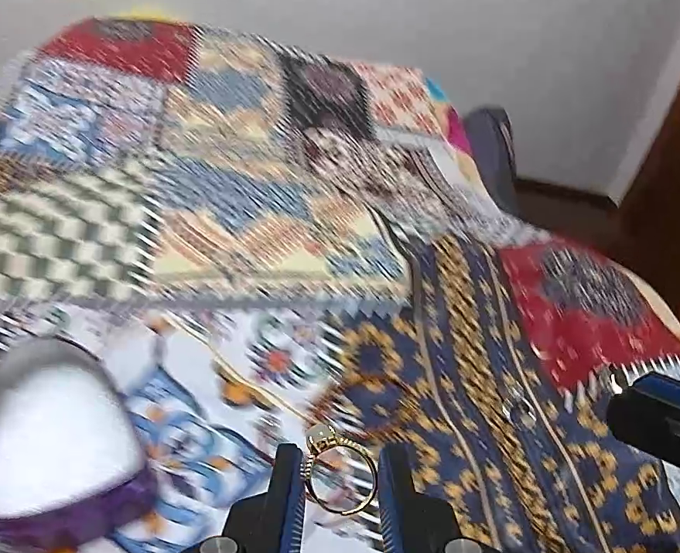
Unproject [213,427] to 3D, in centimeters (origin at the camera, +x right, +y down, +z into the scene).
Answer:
(-6.2, 7.3, 21.9)

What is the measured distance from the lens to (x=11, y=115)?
1.454 feet

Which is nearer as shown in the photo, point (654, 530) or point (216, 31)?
point (654, 530)

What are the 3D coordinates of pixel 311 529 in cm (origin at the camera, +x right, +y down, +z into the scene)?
(-1.3, 11.2, 19.0)

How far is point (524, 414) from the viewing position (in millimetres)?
281

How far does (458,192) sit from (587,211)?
1.716 m

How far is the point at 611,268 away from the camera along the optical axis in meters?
0.389

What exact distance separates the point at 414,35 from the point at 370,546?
61.45 inches

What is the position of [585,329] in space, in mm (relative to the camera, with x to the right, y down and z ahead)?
(177, 34, 310)

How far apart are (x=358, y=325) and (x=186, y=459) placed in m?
0.131

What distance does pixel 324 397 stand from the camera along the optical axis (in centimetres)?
25.2

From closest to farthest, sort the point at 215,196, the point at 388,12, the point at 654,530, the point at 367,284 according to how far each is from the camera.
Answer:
1. the point at 654,530
2. the point at 367,284
3. the point at 215,196
4. the point at 388,12

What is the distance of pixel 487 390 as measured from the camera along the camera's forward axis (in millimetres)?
292

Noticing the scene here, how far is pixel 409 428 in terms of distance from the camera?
0.251m

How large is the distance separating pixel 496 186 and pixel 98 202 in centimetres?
140.6

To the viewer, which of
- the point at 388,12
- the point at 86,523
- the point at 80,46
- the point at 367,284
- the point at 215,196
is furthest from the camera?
the point at 388,12

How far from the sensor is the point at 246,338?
10.54 inches

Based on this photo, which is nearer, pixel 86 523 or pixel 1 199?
pixel 86 523

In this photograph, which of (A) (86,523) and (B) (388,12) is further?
(B) (388,12)

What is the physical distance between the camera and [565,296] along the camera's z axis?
34.7cm

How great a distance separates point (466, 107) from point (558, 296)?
1.478m

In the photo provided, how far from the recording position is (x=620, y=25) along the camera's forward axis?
1.462 meters

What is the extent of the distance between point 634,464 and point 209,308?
26.6 centimetres
